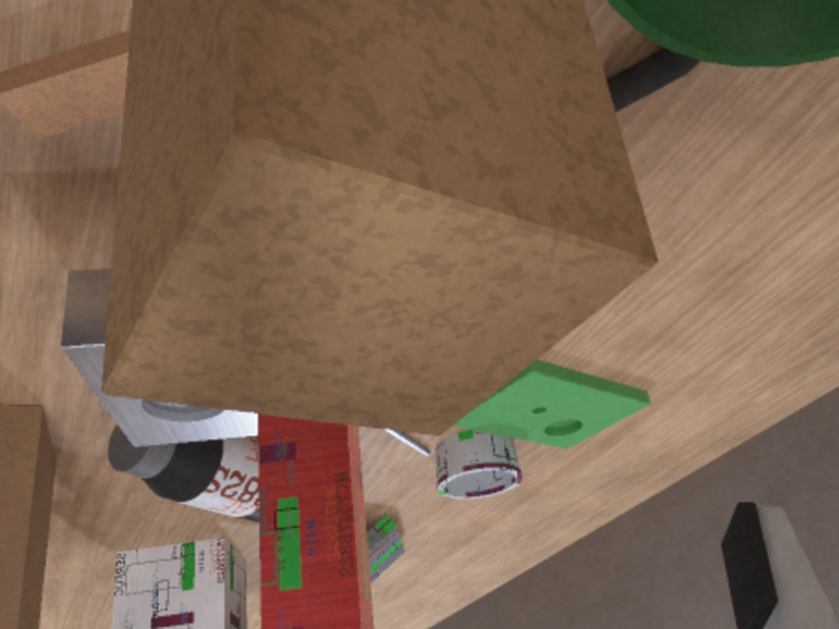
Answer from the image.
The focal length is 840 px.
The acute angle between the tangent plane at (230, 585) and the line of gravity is 0 deg.
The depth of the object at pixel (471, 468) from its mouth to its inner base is 2 centimetres.
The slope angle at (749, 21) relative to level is 49 deg.
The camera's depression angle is 32 deg.
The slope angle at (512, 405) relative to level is 0 deg.
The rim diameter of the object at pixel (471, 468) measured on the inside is 4 centimetres.
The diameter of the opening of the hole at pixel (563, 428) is 2 centimetres.
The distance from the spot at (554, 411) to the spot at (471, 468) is 6 centimetres.
